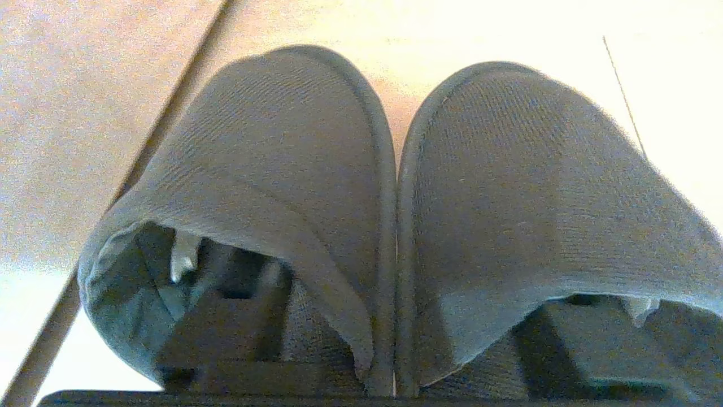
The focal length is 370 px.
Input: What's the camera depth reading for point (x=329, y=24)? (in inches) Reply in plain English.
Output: It's roughly 11.6 inches from the lens.
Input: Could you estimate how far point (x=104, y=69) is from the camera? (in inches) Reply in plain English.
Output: Looks like 7.3 inches.
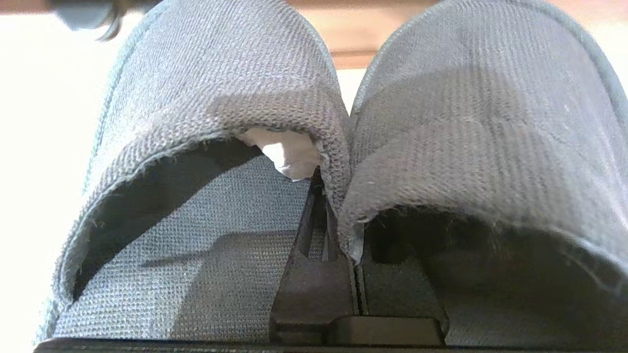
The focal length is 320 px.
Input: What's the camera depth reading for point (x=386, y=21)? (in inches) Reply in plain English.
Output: It's roughly 20.6 inches from the lens.
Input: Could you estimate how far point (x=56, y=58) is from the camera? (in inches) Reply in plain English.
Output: Looks like 18.1 inches.
